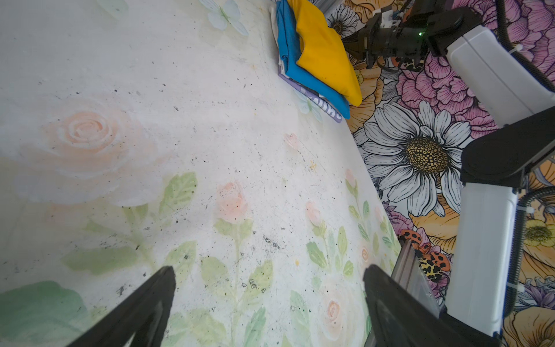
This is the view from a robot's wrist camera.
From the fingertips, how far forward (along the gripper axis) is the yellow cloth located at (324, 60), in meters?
Close to 0.379 meters.
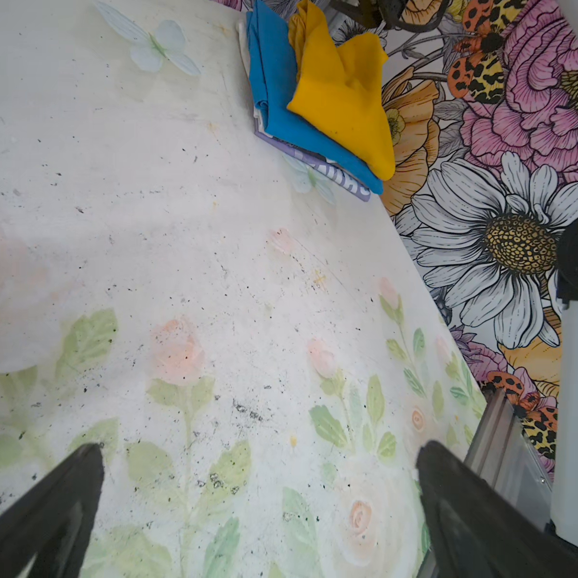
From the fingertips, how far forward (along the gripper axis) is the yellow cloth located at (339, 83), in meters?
Close to 0.417 meters.
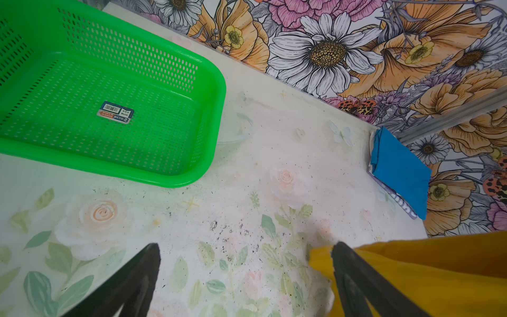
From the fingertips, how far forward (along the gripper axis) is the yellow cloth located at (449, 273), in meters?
Close to 0.060 meters.
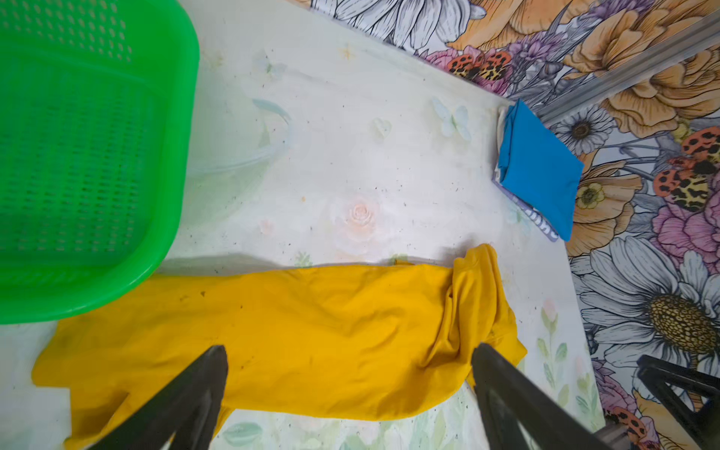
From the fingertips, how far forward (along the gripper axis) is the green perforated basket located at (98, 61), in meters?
Close to 0.243 meters.
